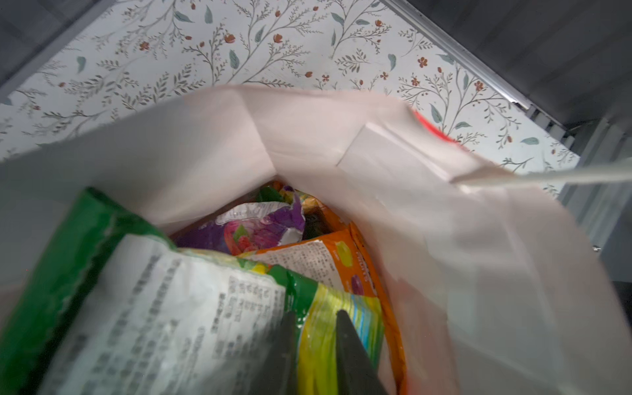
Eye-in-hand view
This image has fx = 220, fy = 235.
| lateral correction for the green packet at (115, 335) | Left. |
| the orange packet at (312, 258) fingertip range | 36 mm. |
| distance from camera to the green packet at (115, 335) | 62 mm. |
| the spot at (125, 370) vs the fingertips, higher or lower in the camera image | Lower. |
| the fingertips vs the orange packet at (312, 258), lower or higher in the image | Lower. |
